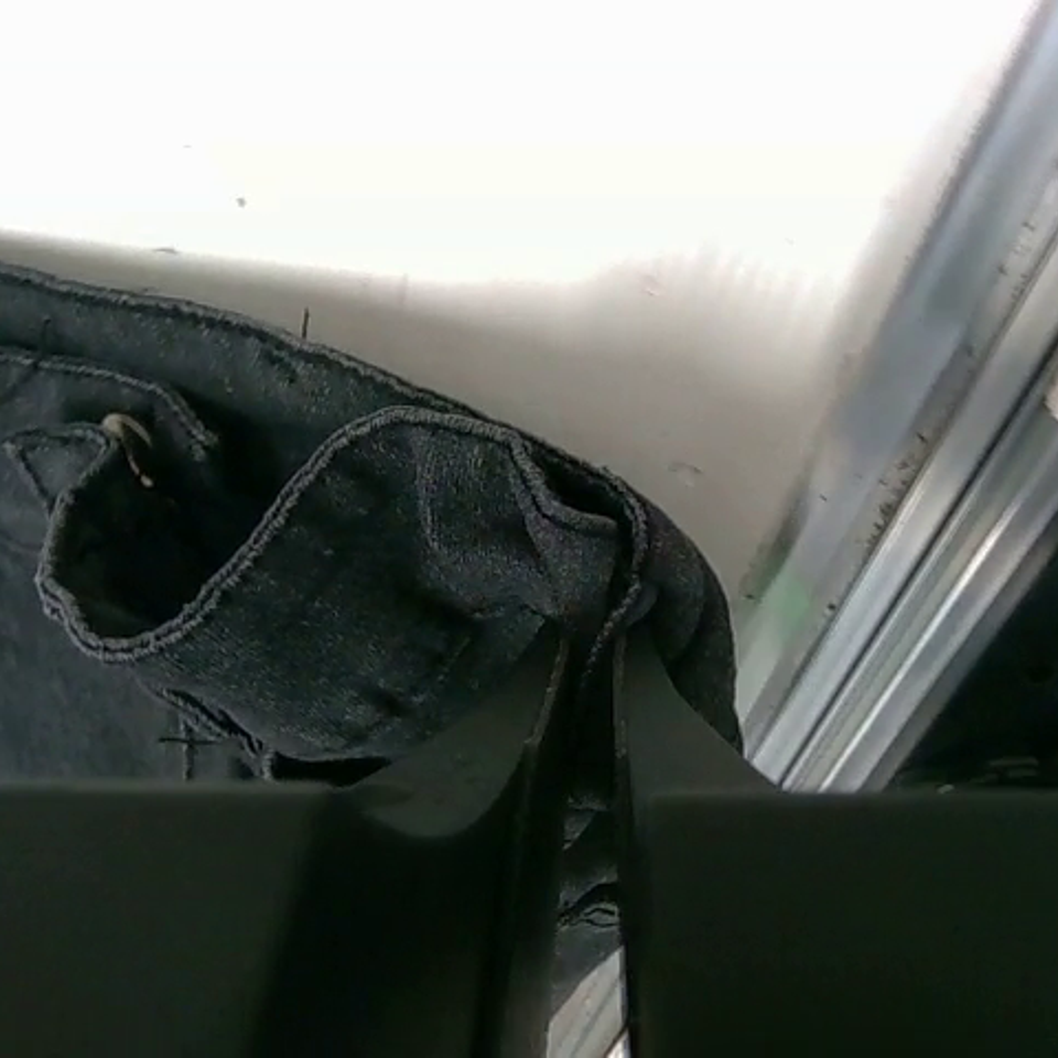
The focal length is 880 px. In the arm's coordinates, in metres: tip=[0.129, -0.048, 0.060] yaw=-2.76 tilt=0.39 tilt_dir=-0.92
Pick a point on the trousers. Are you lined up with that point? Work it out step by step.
Trousers: pixel (159, 574)
Spot straight below the gripper: (585, 644)
Error right in the image ≈ -0.096 m
Error up in the image ≈ -0.009 m, ignoring height (the point only appears above the landing spot because of the viewpoint)
Image right, in the arm's axes = (cos(yaw), sin(yaw)) = (cos(-2.76), sin(-2.76)) = (-0.928, -0.372)
Image up, in the arm's axes = (-sin(yaw), cos(yaw)) = (0.372, -0.928)
Move = error right * image right + error up * image up = -0.096 * (-0.928, -0.372) + (-0.009) * (0.372, -0.928) = (0.086, 0.044) m
New position = tip + move = (0.129, -0.048) + (0.086, 0.044) = (0.215, -0.004) m
Length of the move = sqrt(0.086^2 + 0.044^2) = 0.097 m
Lined up (within 0.02 m)? 0.097 >= 0.02, so no
